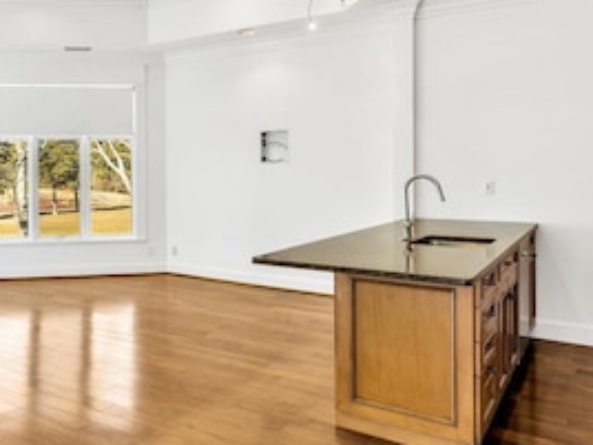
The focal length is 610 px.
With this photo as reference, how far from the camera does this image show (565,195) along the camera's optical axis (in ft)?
17.5

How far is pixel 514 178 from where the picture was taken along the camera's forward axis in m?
5.48

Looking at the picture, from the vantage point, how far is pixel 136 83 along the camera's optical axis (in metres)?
7.36

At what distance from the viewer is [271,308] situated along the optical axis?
613 cm

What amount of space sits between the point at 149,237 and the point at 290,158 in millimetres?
2173

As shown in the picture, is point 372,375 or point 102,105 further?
point 102,105

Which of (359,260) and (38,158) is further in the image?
(38,158)

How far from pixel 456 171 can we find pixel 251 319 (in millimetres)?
2221

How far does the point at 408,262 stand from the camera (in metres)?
3.23

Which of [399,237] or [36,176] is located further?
[36,176]

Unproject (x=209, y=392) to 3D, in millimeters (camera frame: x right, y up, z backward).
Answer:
(-570, -1036, -3867)

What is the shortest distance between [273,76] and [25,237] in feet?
11.9

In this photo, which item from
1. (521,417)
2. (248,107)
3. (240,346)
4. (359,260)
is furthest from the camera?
(248,107)

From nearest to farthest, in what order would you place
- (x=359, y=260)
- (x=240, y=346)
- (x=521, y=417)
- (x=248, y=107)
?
(x=359, y=260), (x=521, y=417), (x=240, y=346), (x=248, y=107)

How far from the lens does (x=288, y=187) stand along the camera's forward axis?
6.87 meters

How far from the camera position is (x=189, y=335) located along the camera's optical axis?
5.10 metres

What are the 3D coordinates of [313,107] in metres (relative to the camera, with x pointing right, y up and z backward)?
(0.13, 1.24, -6.62)

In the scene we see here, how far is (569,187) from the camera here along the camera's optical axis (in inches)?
209

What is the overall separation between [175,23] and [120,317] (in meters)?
3.36

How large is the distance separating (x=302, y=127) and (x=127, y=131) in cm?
229

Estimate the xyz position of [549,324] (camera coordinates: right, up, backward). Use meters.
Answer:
(1.88, -0.75, -5.42)

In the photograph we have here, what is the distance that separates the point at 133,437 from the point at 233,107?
4.63 meters

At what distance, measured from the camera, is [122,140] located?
294 inches
